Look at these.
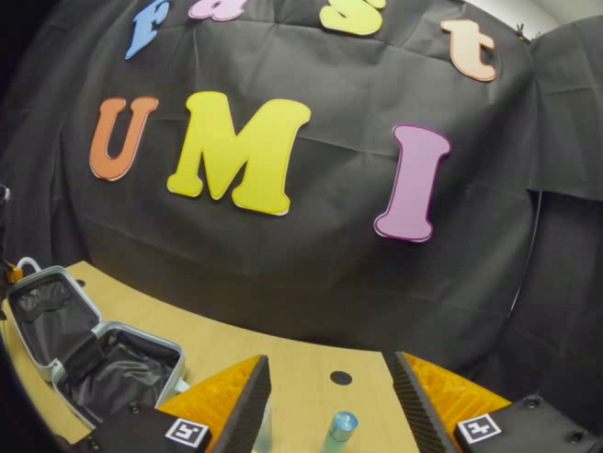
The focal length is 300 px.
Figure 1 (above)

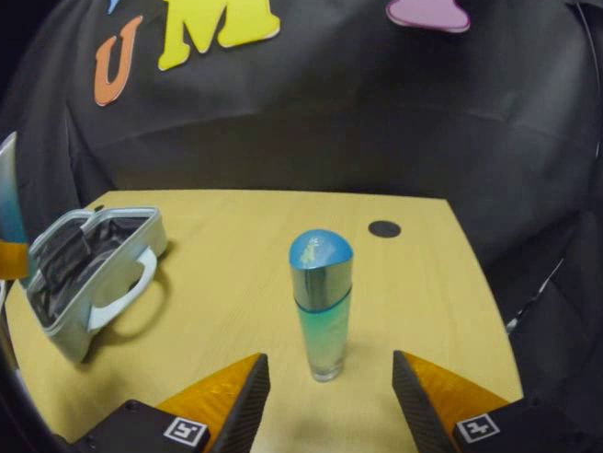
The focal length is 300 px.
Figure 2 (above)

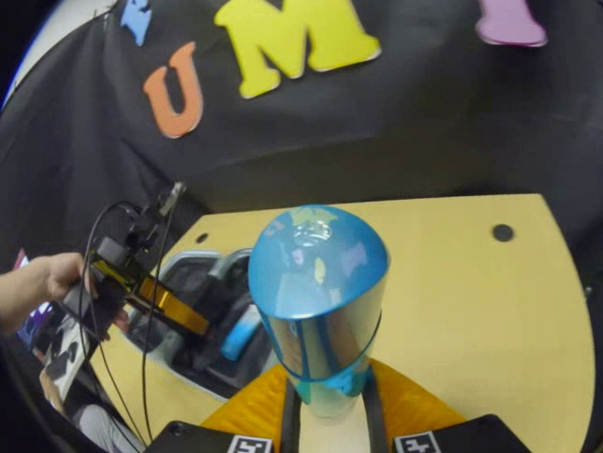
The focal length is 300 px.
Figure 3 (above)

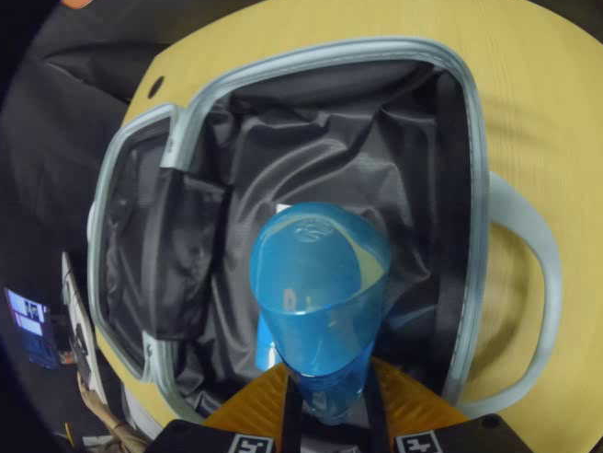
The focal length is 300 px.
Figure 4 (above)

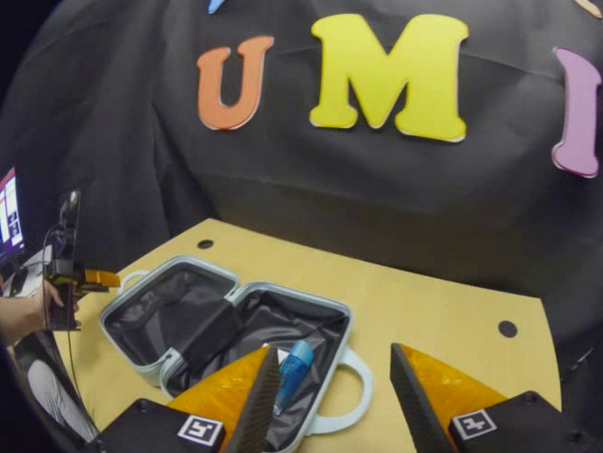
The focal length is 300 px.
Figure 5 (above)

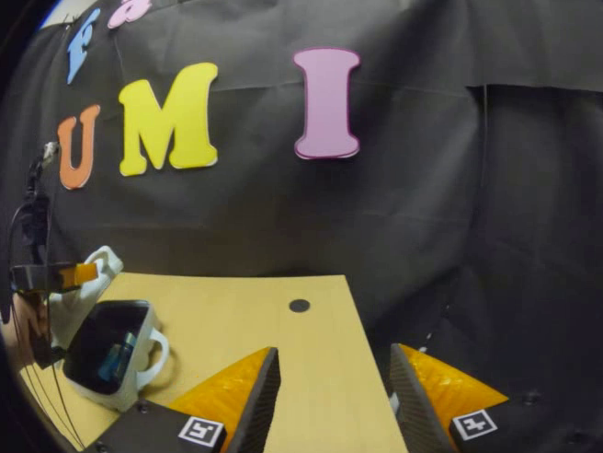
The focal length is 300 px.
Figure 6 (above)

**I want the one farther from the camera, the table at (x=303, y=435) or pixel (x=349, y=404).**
pixel (x=349, y=404)

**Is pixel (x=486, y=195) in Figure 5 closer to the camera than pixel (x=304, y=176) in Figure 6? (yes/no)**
yes

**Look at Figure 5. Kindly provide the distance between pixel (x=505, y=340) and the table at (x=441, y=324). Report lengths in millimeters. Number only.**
152

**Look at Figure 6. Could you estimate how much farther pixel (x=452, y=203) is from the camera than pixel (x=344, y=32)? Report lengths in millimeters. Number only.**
207

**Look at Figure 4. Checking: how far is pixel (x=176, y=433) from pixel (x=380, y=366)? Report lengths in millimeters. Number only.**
95

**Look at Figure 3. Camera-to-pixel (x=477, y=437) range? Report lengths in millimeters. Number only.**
56

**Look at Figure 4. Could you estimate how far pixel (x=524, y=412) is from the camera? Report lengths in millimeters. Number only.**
157

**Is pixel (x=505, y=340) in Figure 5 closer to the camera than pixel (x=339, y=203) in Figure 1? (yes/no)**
yes

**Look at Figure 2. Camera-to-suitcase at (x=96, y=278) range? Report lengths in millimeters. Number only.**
327

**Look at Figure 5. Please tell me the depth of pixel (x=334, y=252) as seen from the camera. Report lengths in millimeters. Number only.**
859

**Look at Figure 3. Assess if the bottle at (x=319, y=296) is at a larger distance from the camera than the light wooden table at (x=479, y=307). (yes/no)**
no

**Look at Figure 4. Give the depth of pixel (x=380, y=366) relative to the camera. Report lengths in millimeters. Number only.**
121

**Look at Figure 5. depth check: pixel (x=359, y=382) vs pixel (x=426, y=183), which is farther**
pixel (x=426, y=183)

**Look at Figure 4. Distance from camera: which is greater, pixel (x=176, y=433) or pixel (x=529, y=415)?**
pixel (x=529, y=415)

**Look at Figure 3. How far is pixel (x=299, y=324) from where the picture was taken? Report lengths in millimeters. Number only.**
63

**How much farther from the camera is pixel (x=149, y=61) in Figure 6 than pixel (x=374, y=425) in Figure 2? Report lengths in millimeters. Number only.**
468

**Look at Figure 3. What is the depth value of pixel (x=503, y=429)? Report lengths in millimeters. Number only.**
55

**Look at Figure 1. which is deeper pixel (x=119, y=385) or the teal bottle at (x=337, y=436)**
pixel (x=119, y=385)

